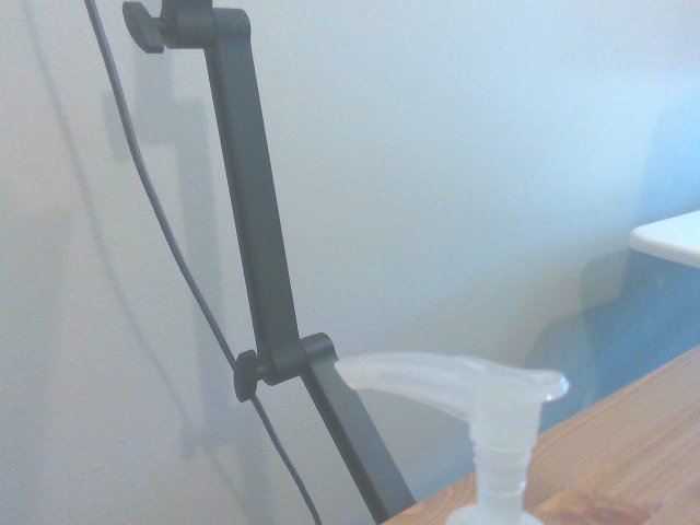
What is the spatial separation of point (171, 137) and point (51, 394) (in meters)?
0.19

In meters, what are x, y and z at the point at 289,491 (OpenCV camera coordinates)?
(-0.053, 0.205, 0.615)

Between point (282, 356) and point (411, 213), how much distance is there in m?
0.26

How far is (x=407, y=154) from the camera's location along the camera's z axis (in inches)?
23.31

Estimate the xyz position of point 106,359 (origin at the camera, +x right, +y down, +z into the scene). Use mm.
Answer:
(-168, 62, 465)

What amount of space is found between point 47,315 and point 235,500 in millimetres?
243

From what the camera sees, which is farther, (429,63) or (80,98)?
(429,63)

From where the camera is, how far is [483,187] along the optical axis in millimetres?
670

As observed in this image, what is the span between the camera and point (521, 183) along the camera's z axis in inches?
27.80

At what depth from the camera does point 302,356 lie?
0.40 m

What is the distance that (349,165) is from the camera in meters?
0.56

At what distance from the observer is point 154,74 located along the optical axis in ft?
1.43

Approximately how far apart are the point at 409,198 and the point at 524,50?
0.626 feet

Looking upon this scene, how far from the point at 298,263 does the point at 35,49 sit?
0.813ft

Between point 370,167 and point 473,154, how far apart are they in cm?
13.1

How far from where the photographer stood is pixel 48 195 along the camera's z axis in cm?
41.3

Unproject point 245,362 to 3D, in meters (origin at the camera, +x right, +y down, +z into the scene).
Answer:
(-0.060, 0.055, 0.391)

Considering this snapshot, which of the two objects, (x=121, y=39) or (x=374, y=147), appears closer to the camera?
(x=121, y=39)

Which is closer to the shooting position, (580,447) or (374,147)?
(580,447)

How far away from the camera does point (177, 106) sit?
0.45 m

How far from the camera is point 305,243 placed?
0.55 m
